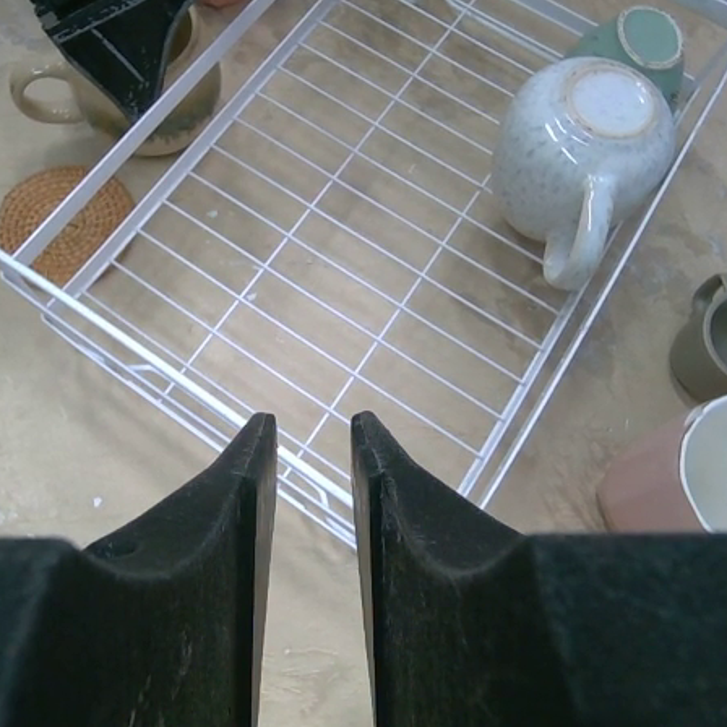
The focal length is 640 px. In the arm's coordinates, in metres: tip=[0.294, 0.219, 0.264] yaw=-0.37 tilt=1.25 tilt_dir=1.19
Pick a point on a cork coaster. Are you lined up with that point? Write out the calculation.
Cork coaster: at (38, 193)
Where the gripper would land, going straight down: (305, 528)
Gap right in the picture ≈ -0.194 m
Gap up in the picture ≈ 0.232 m
Picture right, in the arm's axes = (cos(yaw), sin(yaw)) = (cos(-0.37), sin(-0.37)) = (0.932, -0.362)
Picture up, in the arm's axes = (-sin(yaw), cos(yaw)) = (0.362, 0.932)
Move = gap right × picture right + gap up × picture up = -0.194 × (0.932, -0.362) + 0.232 × (0.362, 0.932) = (-0.097, 0.286) m
New position = tip + move = (0.294, 0.219) + (-0.097, 0.286) = (0.197, 0.505) m
Distance to move = √((-0.097)² + 0.286²) = 0.302 m
Lined up (within 0.02 m)? 0.302 ≥ 0.02, so no
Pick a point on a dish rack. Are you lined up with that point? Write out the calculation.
Dish rack: at (318, 266)
Where the gripper would land, going straight down: (305, 528)
Gap right in the picture ≈ 0.008 m
Gap up in the picture ≈ 0.177 m
Picture right, in the arm's axes = (cos(yaw), sin(yaw)) = (cos(-0.37), sin(-0.37)) = (0.932, -0.362)
Picture up, in the arm's axes = (-sin(yaw), cos(yaw)) = (0.362, 0.932)
Move = gap right × picture right + gap up × picture up = 0.008 × (0.932, -0.362) + 0.177 × (0.362, 0.932) = (0.072, 0.162) m
New position = tip + move = (0.294, 0.219) + (0.072, 0.162) = (0.366, 0.381) m
Distance to move = √(0.072² + 0.162²) = 0.177 m
Lined up (within 0.02 m)? 0.177 ≥ 0.02, so no
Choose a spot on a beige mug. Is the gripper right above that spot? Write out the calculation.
Beige mug: at (88, 104)
Where the gripper would land, going straight down: (305, 528)
Gap right in the picture ≈ -0.142 m
Gap up in the picture ≈ 0.259 m
Picture right, in the arm's axes = (cos(yaw), sin(yaw)) = (cos(-0.37), sin(-0.37)) = (0.932, -0.362)
Picture up, in the arm's axes = (-sin(yaw), cos(yaw)) = (0.362, 0.932)
Move = gap right × picture right + gap up × picture up = -0.142 × (0.932, -0.362) + 0.259 × (0.362, 0.932) = (-0.039, 0.293) m
New position = tip + move = (0.294, 0.219) + (-0.039, 0.293) = (0.255, 0.512) m
Distance to move = √((-0.039)² + 0.293²) = 0.296 m
Lined up (within 0.02 m)? 0.296 ≥ 0.02, so no
